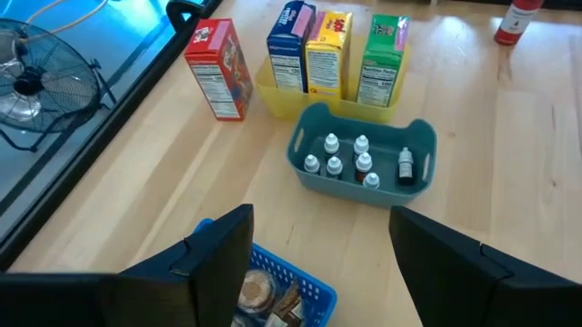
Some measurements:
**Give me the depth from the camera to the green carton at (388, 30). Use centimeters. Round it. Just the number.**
32

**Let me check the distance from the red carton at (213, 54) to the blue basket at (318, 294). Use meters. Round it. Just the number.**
0.28

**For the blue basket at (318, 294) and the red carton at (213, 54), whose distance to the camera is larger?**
red carton

